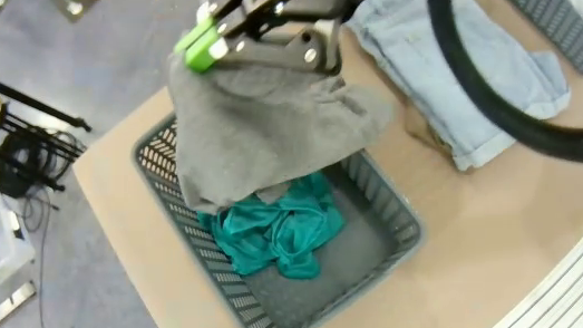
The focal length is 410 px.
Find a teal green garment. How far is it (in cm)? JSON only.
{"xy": [283, 232], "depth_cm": 47.9}
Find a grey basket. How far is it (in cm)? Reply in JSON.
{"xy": [275, 308], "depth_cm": 53.7}
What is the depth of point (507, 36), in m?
0.477
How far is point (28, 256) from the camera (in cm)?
155.5
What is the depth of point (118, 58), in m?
1.585
